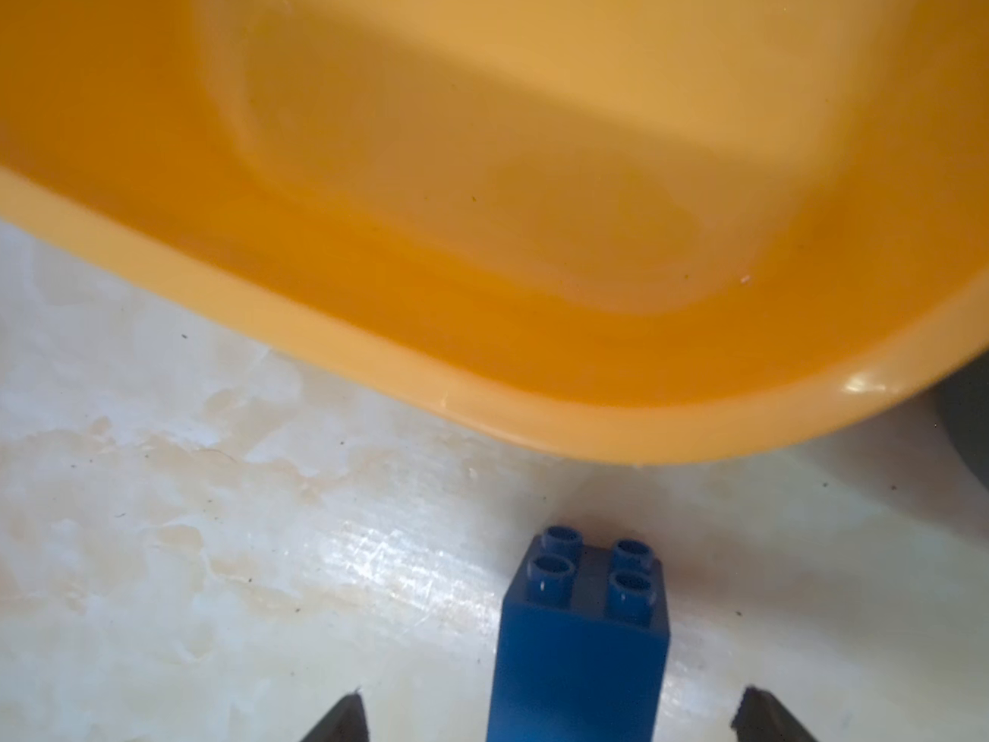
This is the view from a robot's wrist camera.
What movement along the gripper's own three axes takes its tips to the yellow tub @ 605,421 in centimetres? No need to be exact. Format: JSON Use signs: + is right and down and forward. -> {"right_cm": 1, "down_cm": -7, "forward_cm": -2}
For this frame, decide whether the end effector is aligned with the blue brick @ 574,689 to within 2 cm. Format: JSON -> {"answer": true}
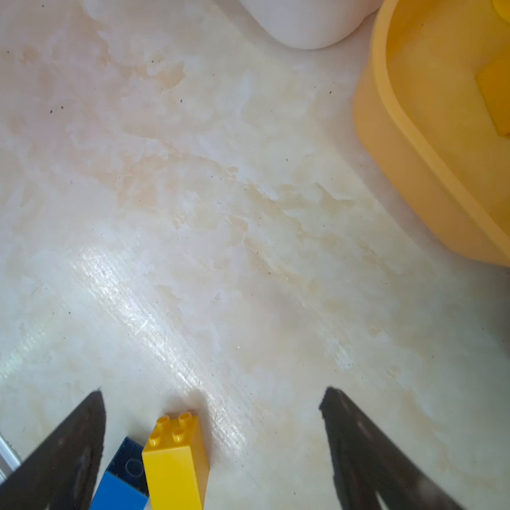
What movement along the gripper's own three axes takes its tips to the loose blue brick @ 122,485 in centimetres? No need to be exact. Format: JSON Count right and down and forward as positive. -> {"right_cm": -6, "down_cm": 12, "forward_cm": 3}
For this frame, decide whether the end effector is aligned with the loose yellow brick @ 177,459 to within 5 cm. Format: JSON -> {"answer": false}
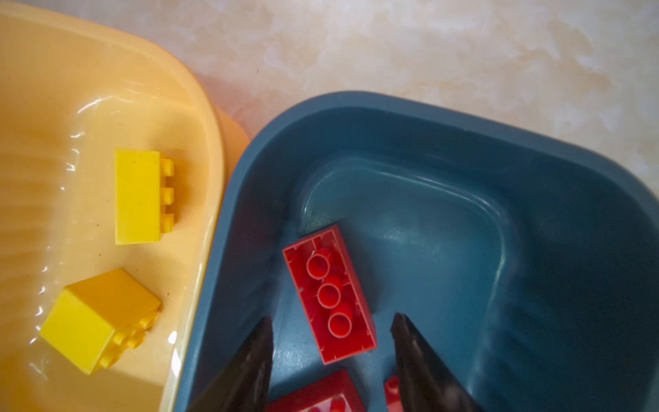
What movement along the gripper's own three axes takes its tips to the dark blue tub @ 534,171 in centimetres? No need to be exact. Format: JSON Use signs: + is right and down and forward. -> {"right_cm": 8, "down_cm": -6, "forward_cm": 2}
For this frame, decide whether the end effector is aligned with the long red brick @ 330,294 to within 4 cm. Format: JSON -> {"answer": true}
